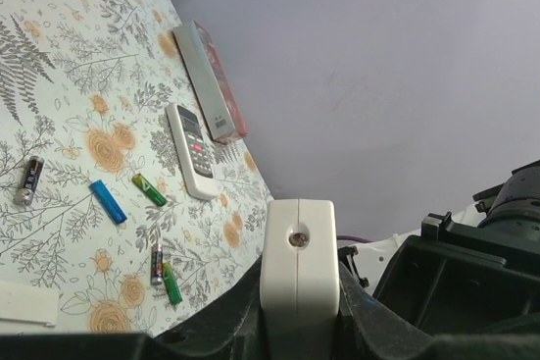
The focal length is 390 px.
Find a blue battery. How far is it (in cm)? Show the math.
Position in the image: (105, 198)
Opposite edges: (94, 181), (121, 222)
Apparent span = √((121 − 94)² + (222 − 181)²) = 49 px
Actual span ≈ 4.3 cm
Distance from the camera = focal length × actual span / apparent span = 390 × 4.3 / 49 = 34.2 cm
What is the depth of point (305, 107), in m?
0.743
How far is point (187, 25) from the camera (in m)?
0.607
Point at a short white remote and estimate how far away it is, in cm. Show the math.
Position in the image: (192, 151)
Opposite edges: (182, 107), (206, 199)
Apparent span = √((206 − 182)² + (199 − 107)²) = 95 px
Actual span ≈ 13.1 cm
Distance from the camera = focal length × actual span / apparent span = 390 × 13.1 / 95 = 53.8 cm
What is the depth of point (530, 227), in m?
0.207
